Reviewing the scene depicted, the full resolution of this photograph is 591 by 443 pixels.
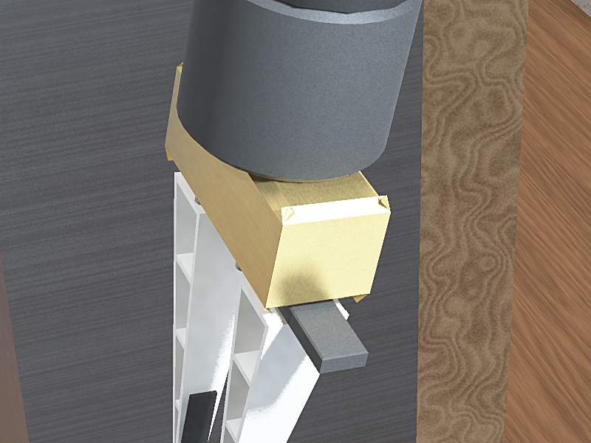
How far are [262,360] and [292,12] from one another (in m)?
0.114

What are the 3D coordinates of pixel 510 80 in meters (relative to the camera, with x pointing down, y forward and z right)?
(-0.133, 1.531, 0.203)

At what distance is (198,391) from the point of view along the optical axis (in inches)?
22.14

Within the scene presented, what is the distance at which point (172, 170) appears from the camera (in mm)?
997

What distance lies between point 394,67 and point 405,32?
0.011 m

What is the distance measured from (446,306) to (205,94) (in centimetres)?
121.7

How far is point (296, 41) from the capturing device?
429 millimetres

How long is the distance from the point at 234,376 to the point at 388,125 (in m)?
0.099

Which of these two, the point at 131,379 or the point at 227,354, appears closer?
the point at 227,354

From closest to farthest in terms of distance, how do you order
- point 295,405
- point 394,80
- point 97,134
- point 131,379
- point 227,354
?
point 394,80, point 295,405, point 227,354, point 97,134, point 131,379

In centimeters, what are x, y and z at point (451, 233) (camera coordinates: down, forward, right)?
(1.2, 160.3, 15.5)

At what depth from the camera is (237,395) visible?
51.8 cm

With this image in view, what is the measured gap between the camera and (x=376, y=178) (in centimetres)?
105.2

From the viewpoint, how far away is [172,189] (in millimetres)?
1004

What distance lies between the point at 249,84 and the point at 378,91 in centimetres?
3.7

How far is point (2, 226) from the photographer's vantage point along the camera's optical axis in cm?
97.7

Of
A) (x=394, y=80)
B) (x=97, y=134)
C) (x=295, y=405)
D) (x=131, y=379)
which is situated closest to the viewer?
(x=394, y=80)

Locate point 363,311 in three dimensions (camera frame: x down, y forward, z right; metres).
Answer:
(0.062, 1.106, 0.047)

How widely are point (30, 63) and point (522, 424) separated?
105.2 cm

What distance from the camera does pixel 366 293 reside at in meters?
0.478

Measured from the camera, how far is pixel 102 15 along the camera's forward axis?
0.928m

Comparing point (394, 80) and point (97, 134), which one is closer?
point (394, 80)

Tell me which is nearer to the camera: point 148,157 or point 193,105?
point 193,105
